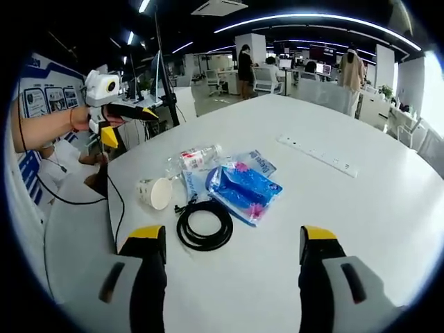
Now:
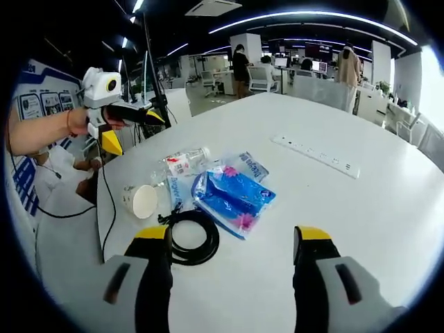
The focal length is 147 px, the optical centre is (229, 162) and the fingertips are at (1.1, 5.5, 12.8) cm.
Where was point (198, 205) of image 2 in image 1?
[213, 196]
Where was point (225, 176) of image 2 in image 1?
[237, 171]
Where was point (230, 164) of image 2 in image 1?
[241, 161]
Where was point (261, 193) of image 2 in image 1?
[269, 186]
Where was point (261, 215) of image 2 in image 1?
[271, 205]
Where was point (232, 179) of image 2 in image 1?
[244, 174]
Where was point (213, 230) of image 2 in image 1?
[227, 220]
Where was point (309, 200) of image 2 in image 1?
[311, 195]
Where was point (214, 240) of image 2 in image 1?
[228, 228]
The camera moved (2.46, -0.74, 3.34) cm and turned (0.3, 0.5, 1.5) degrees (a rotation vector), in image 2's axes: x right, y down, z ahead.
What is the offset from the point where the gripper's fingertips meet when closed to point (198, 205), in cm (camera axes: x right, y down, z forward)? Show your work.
Same point in image 1: (213, 196)
Lens distortion: small
With the camera's turn undone = (213, 196) rotated by (-0.3, -0.5, -1.5) degrees = (213, 197)
Shift in x = 213 - 198 = 15 px
Pixels from centre = 213 - 229 = -16 px
Depth = (focal length * move right - pixels from centre * move ahead) / shift = (147 * 2.46 - (-16) * 3.34) / 15 = (361.62 - (-53.44)) / 15 = 415.06 / 15 = 27.7 cm
Right of the camera ~ -6.0 cm
Down from the camera ~ 8.5 cm
Offset = (right, down, depth) - fingertips = (-6.0, 8.5, 27.7) - (1.1, 5.5, 12.8) = (-7.1, 3.0, 14.9) cm
Between the fingers? no
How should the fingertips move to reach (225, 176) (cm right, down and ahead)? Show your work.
Same point in image 1: (237, 171)
Lens distortion: small
With the camera's turn undone = (237, 171) rotated by (-0.3, -0.5, -1.5) degrees = (236, 172)
Shift in x = 236 - 225 = 11 px
Pixels from centre = 236 - 229 = 7 px
Depth = (focal length * move right - pixels from centre * move ahead) / shift = (147 * 2.46 - 7 * 3.34) / 11 = (361.62 - 23.38) / 11 = 338.24 / 11 = 30.7 cm
Right of the camera ~ -0.7 cm
Down from the camera ~ 3.1 cm
Offset = (right, down, depth) - fingertips = (-0.7, 3.1, 30.7) - (1.1, 5.5, 12.8) = (-1.8, -2.4, 17.9) cm
Between the fingers? no
